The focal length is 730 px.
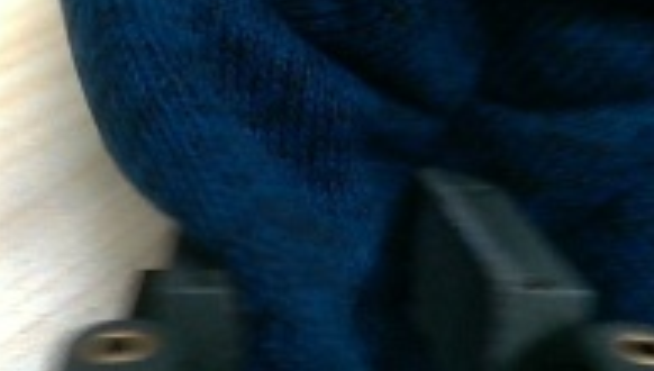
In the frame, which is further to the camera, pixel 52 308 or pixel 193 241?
pixel 52 308

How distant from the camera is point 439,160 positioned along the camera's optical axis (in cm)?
10.7

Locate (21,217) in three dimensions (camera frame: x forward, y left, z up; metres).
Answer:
(0.121, 0.052, -0.005)

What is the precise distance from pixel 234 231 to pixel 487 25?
1.72 inches

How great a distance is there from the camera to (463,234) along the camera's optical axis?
8.6 cm

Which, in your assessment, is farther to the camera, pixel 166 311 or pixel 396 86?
pixel 396 86

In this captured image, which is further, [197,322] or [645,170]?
[645,170]

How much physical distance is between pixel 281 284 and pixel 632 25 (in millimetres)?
54

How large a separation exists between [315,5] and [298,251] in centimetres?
3.3

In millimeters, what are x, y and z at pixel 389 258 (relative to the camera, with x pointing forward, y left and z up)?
(103, -8, -10)

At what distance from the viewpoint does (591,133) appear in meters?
0.099

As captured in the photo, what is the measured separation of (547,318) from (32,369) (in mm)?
77

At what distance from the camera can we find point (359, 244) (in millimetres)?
99

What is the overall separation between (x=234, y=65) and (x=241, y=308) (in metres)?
0.031

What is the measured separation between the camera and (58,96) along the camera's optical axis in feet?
0.442

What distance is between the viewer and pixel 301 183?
0.318ft

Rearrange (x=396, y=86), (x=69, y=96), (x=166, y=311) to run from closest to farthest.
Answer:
(x=166, y=311)
(x=396, y=86)
(x=69, y=96)

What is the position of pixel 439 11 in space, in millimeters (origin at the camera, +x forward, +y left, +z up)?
(99, -15, 23)

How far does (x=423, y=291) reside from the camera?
9.7 cm

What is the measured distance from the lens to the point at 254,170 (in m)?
0.093

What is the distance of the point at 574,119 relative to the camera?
0.325ft

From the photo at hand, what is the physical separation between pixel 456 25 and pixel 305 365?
0.049 m

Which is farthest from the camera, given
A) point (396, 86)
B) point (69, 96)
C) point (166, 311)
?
point (69, 96)
